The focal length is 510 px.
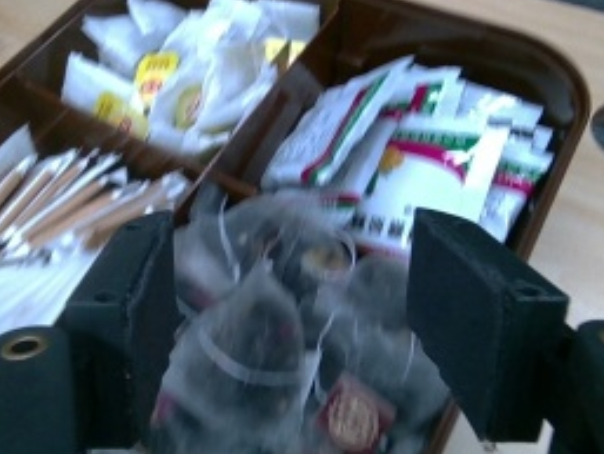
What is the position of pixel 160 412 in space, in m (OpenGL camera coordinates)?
(-0.047, -0.062, -0.167)

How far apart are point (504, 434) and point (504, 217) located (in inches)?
5.83

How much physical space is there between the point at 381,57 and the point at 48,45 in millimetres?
180

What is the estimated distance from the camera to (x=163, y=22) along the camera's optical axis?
0.282 meters

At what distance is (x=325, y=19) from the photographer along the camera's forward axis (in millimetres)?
276

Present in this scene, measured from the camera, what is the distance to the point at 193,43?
0.840 feet

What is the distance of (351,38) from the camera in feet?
0.924

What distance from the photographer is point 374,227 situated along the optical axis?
221mm

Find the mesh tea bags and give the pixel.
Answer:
[271, 328]

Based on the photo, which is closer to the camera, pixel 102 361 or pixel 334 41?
pixel 102 361

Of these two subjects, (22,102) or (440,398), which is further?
(22,102)

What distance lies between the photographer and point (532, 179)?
218 millimetres

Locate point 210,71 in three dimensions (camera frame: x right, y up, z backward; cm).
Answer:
(-4.6, 7.7, -24.8)

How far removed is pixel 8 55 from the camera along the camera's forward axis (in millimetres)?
337

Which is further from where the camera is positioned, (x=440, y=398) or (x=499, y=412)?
(x=440, y=398)

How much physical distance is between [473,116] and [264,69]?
9.8cm

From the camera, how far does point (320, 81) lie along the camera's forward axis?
11.16 inches

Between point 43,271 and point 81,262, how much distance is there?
0.016 m
